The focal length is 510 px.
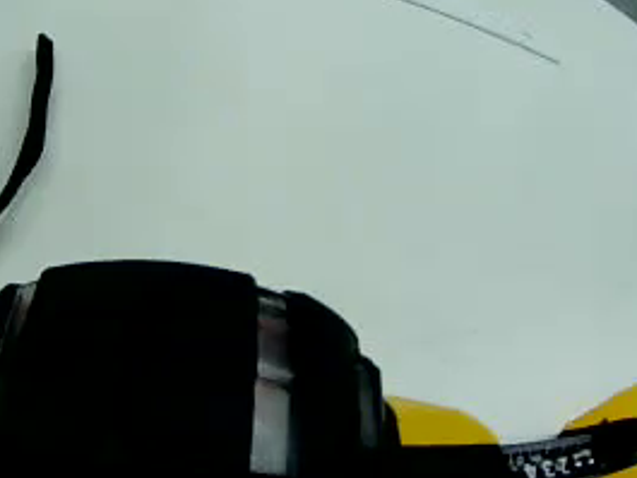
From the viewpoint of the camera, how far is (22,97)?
183 mm

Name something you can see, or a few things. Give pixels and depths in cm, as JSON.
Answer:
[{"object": "tape measure", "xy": [162, 407], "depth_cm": 6.6}]

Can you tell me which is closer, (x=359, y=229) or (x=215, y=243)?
(x=215, y=243)

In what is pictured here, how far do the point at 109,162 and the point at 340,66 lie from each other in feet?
0.53

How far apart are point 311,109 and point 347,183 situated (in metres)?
0.05

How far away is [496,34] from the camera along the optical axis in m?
0.45

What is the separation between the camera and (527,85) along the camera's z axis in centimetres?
40.0

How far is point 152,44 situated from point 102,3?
48 mm

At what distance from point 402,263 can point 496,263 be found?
0.192 feet

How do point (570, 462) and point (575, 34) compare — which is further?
point (575, 34)

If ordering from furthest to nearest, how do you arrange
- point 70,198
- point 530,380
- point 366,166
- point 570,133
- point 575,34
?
point 575,34 → point 570,133 → point 366,166 → point 530,380 → point 70,198

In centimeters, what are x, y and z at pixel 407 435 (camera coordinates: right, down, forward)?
(2.0, 4.0, 9.6)

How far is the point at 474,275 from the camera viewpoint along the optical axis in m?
0.23

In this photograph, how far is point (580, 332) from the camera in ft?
0.79

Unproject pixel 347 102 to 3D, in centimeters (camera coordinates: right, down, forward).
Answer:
(1.7, -7.3, 27.0)

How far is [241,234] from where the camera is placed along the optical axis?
0.620ft

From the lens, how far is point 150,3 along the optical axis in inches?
10.23

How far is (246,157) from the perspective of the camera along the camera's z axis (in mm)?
214
